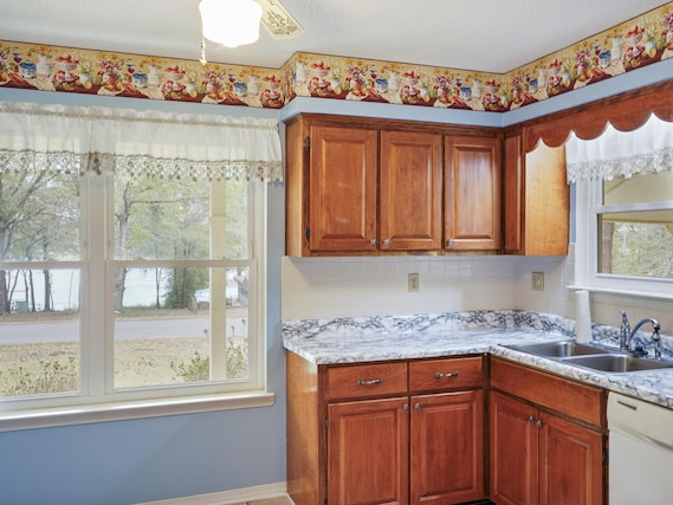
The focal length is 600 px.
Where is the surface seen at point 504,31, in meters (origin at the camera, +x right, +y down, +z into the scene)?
(0.78, -1.03, 2.78)

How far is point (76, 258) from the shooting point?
315 centimetres

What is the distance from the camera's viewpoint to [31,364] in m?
3.10

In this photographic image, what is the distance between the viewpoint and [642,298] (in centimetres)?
294

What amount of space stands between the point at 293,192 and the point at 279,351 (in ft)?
2.96

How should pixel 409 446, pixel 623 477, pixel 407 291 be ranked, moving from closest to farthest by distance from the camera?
1. pixel 623 477
2. pixel 409 446
3. pixel 407 291

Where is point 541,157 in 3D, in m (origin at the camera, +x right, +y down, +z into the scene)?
(1.15, -0.53, 3.36)

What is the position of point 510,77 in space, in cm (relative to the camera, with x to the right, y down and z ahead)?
(101, -102, 347)

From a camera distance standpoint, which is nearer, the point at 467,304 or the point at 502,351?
the point at 502,351

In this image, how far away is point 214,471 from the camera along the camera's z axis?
3310 mm

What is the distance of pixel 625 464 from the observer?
225 cm

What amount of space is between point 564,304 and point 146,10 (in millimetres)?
2660

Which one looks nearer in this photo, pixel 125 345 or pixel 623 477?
pixel 623 477

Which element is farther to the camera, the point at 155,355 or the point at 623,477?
the point at 155,355

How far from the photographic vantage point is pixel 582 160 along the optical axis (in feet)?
10.7

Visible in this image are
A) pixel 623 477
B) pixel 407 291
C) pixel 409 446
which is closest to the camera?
pixel 623 477

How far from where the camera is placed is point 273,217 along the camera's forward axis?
3.39 m

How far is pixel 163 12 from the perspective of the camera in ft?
8.37

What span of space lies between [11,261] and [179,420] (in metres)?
1.17

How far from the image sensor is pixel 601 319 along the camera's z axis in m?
3.19

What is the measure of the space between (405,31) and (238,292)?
166 cm

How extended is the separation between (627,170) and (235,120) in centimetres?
205

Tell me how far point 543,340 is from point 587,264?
51 centimetres
